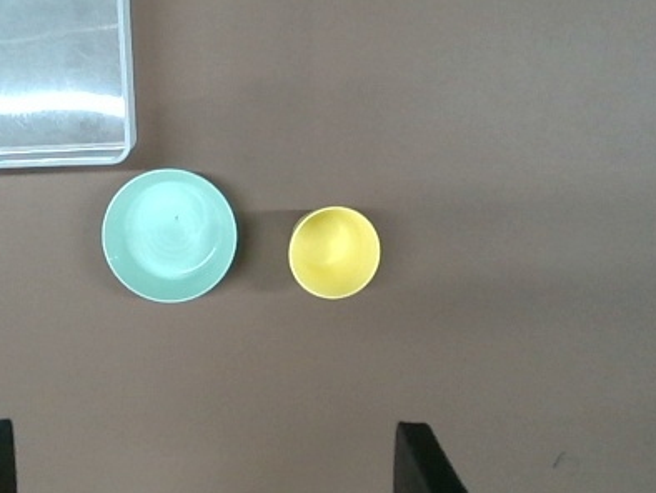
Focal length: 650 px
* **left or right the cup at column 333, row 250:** Right.
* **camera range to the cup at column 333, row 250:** 23 in.
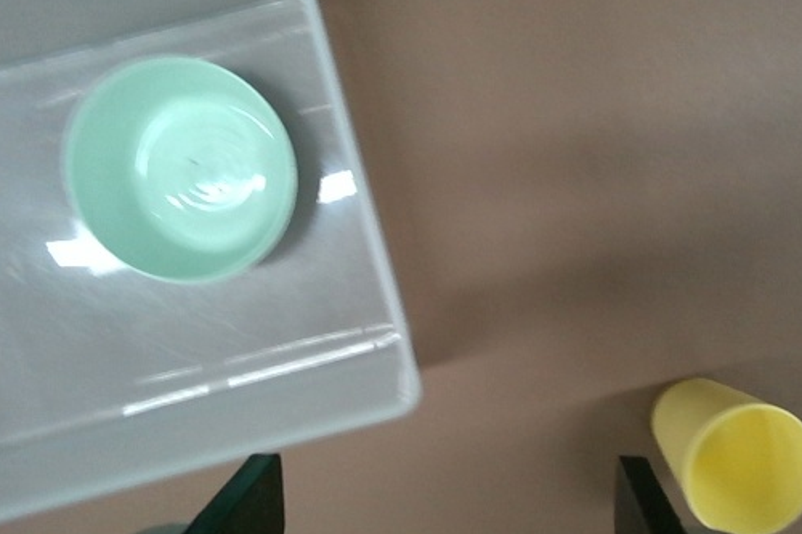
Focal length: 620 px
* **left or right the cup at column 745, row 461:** Right.
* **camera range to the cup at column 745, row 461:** 15 in.
